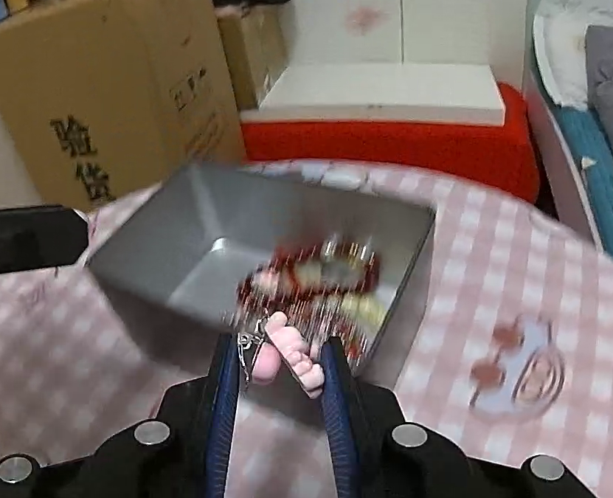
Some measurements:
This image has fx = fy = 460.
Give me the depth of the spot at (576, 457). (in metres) About 0.165 m.
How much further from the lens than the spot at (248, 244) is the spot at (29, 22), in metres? About 0.356 m.
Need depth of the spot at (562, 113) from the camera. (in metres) About 0.907 m.
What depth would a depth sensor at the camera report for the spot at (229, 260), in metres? About 0.285 m.
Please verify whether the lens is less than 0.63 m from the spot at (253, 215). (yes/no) Yes.
